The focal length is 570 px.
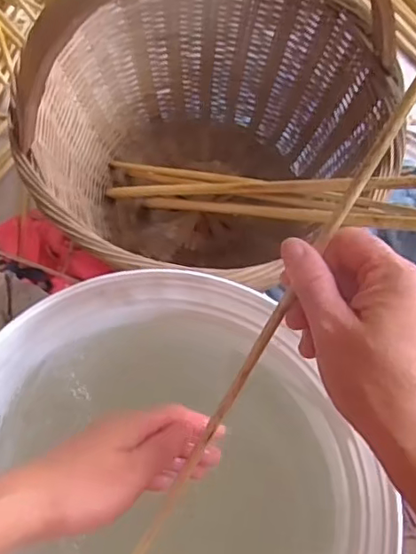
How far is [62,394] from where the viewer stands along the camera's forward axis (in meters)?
0.470

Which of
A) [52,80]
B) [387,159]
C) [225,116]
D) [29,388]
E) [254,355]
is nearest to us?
[254,355]

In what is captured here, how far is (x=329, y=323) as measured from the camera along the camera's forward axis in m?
0.276

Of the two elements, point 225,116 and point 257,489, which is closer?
point 257,489

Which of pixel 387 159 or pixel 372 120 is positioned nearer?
pixel 387 159

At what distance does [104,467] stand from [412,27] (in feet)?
3.003

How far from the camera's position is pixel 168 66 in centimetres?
81.2

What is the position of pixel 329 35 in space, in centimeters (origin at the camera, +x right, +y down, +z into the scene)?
(14.4, -28.9, 70.0)

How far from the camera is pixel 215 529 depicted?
0.602 metres

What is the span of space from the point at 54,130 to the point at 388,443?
1.881 feet

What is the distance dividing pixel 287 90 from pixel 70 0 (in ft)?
1.381

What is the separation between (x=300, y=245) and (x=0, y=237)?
1.976 feet

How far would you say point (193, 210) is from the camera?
0.820 m

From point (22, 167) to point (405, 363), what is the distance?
17.43 inches

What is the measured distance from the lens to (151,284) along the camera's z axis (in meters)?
0.418

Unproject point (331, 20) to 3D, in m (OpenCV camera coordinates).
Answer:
(0.144, -0.300, 0.689)

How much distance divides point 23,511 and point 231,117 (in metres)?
0.692

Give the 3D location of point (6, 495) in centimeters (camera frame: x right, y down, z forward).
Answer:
(-10.9, 11.8, 29.7)

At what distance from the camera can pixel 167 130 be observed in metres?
0.857

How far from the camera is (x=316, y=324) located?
0.926ft

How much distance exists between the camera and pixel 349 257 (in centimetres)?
29.8

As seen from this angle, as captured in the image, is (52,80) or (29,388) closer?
(29,388)

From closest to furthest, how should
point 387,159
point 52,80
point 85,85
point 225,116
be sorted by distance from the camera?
point 387,159
point 52,80
point 85,85
point 225,116
